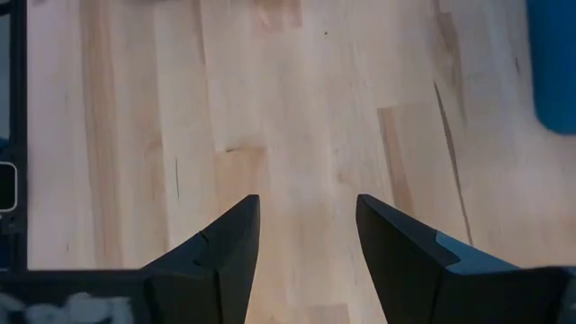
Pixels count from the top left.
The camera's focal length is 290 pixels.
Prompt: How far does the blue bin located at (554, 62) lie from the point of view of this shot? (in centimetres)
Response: 18.3 cm

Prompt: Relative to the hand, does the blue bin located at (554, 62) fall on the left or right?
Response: right

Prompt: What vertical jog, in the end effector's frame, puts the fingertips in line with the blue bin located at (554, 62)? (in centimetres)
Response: 5.0 cm up

